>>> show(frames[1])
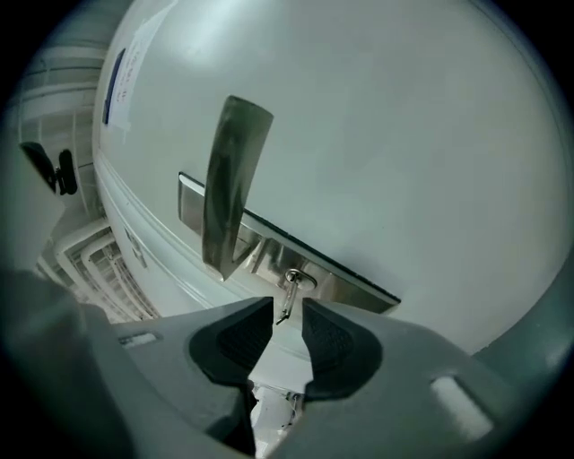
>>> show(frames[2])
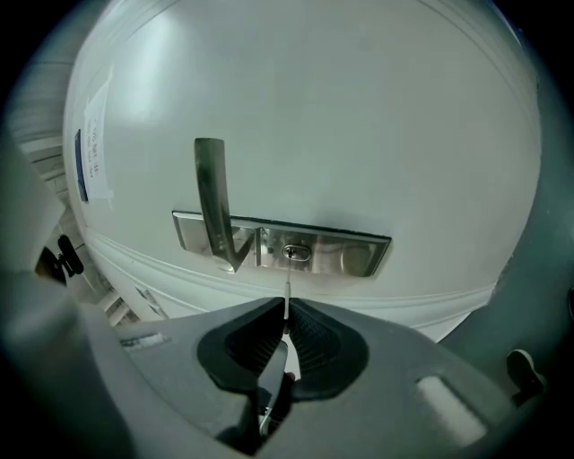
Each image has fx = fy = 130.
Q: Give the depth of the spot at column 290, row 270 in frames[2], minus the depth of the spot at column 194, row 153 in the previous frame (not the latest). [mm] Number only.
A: 77
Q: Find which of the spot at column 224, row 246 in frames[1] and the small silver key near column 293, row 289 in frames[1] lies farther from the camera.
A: small silver key near column 293, row 289 in frames[1]
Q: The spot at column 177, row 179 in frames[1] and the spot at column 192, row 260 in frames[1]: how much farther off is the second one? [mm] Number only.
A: 64
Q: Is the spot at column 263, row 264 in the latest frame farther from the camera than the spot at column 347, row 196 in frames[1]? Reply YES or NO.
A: YES
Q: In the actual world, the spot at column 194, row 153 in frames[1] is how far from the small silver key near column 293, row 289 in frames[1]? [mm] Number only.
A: 189
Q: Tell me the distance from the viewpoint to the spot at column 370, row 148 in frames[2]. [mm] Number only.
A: 114
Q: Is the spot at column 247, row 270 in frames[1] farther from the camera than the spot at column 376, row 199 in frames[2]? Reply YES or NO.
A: YES
